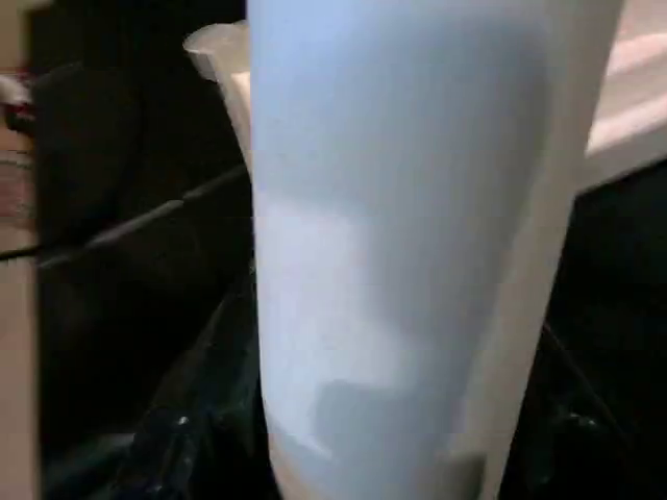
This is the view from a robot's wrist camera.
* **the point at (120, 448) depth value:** 193 mm.
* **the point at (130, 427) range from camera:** 199 mm.
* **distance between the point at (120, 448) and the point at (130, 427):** 10 mm.
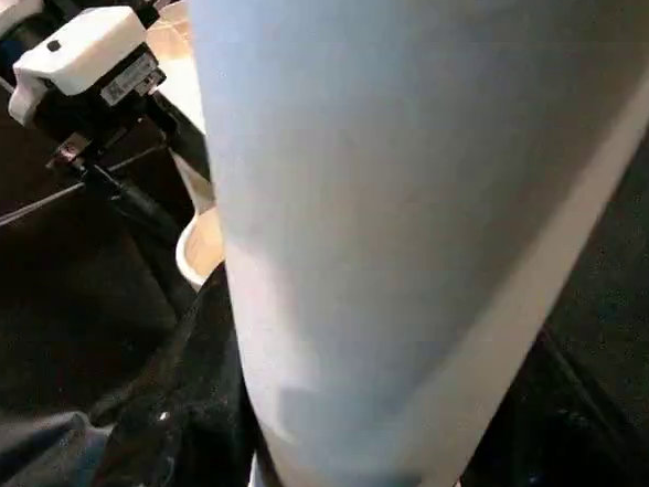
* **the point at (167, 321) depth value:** 204 mm.
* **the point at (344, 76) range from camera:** 39 mm.
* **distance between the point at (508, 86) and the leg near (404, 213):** 15 mm.
